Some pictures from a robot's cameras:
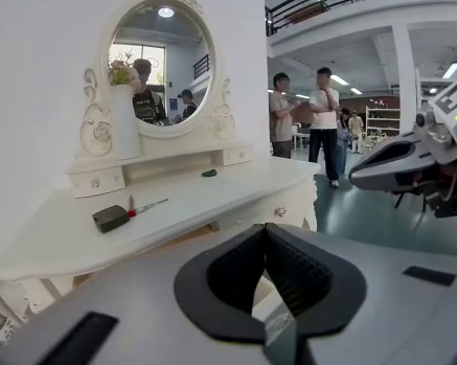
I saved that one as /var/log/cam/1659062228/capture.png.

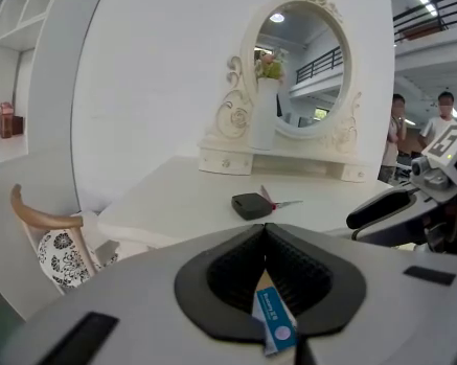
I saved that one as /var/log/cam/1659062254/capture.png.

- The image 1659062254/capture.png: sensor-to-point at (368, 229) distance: 0.13 m.
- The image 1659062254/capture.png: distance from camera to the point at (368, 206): 0.17 m.
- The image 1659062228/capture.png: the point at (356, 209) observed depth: 1.35 m.
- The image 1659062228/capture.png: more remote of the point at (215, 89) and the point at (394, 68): The point at (394, 68).
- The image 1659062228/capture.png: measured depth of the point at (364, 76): 2.76 m.
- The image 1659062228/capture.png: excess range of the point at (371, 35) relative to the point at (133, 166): 0.51 m.
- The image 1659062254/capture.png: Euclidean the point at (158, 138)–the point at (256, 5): 0.68 m.
